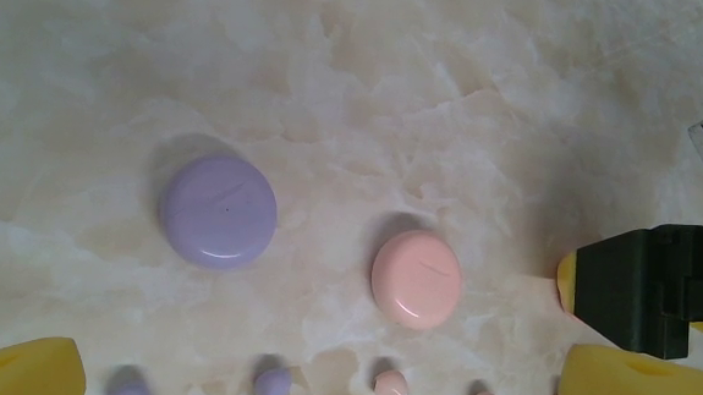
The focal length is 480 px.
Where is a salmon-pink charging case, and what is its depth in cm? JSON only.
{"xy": [417, 276], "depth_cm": 23.5}
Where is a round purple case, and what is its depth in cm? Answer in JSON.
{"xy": [219, 207], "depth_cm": 19.8}
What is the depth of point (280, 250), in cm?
22.8
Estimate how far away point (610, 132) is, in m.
0.354
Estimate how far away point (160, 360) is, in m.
0.198
